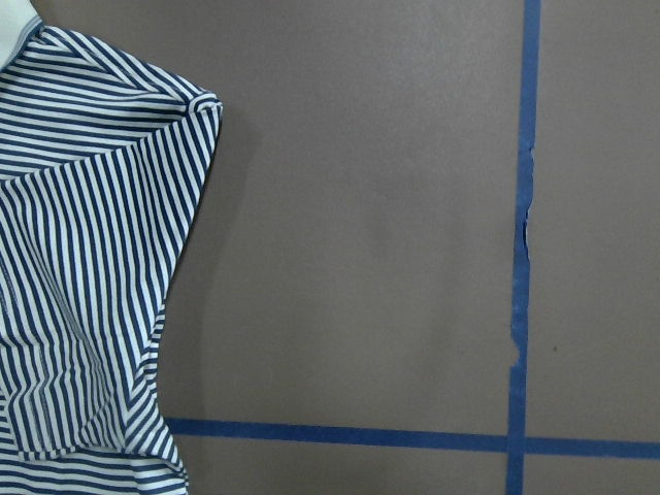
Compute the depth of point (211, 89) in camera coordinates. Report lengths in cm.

29 centimetres.

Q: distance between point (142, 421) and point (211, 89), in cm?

20 centimetres.

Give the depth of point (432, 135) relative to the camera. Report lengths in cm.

29 centimetres.

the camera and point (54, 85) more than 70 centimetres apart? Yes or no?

No.

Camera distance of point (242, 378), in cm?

28 centimetres.

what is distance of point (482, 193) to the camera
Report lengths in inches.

11 inches.

